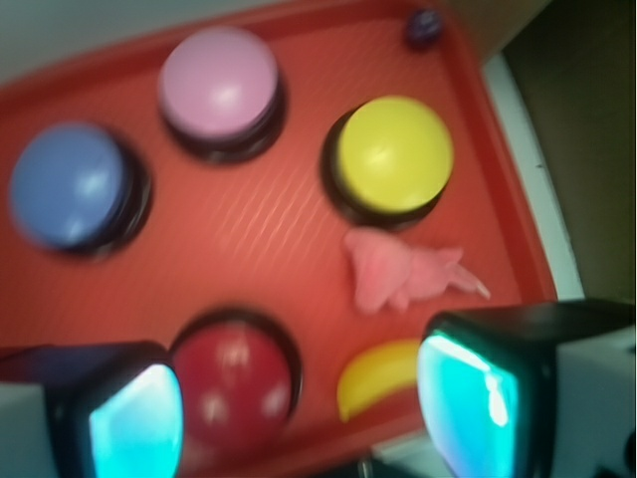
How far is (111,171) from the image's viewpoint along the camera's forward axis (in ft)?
0.615

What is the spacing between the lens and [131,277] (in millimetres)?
212

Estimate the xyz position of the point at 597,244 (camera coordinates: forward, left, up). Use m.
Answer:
(0.222, -0.216, -0.001)

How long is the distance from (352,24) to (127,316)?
0.264 m

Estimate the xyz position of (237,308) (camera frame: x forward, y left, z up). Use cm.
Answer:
(21.4, 4.3, -4.2)

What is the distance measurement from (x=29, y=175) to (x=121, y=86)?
0.090 m

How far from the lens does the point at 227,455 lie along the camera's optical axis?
203 millimetres

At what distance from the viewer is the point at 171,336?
8.27 inches

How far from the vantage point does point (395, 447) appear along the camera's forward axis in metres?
0.213

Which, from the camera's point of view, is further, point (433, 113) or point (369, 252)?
point (433, 113)

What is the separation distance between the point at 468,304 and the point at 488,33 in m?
0.190

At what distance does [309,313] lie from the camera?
217 millimetres

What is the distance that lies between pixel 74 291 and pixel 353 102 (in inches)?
9.14

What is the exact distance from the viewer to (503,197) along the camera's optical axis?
0.733 feet

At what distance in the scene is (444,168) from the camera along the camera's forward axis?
0.644ft

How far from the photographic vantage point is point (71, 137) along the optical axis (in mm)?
187

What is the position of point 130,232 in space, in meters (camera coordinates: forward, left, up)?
(0.210, 0.112, 0.007)

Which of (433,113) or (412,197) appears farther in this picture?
(433,113)

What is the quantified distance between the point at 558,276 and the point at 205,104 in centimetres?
27.8

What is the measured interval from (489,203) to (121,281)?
260 mm
